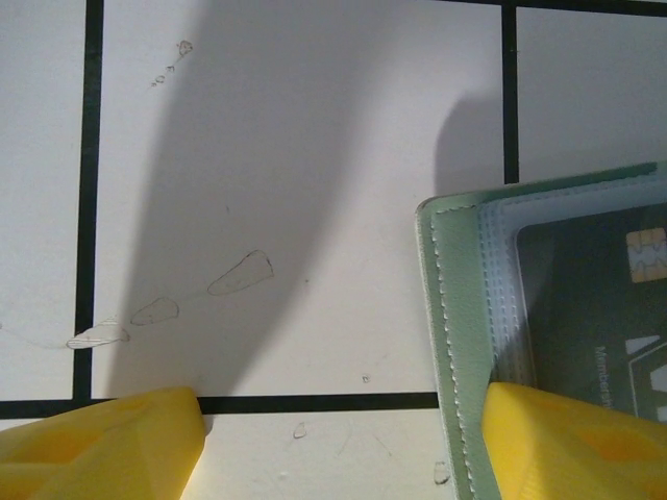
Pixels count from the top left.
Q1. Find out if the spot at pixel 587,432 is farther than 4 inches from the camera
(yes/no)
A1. no

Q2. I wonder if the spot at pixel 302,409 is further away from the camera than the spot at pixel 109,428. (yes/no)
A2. yes

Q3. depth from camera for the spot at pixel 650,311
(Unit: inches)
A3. It's roughly 4 inches from the lens.

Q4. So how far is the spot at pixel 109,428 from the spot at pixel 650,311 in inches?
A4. Straight line: 4 inches.

